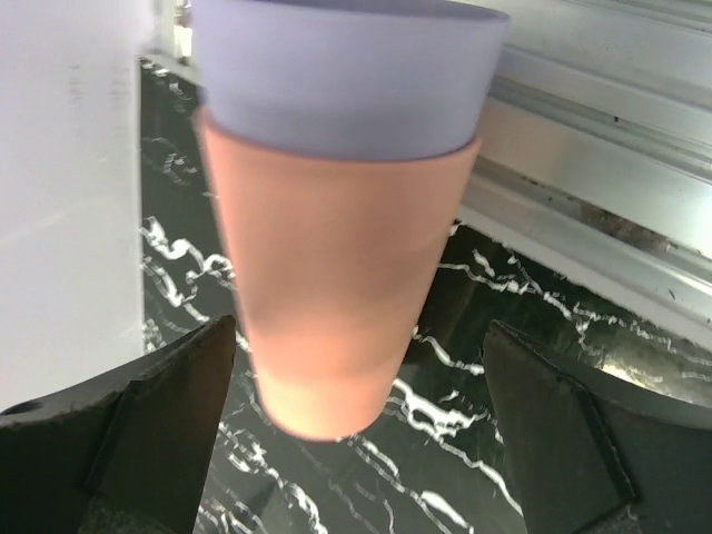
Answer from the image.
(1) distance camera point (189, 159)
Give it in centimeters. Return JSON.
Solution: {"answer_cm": 26.7}
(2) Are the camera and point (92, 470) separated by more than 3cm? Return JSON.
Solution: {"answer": true}
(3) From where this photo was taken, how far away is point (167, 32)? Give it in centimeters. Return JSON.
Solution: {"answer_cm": 25.2}
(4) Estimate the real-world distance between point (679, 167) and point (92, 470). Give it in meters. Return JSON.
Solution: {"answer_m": 0.170}
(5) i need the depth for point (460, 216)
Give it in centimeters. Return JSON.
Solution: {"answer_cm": 17.3}
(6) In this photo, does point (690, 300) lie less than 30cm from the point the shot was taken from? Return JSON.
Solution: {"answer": true}
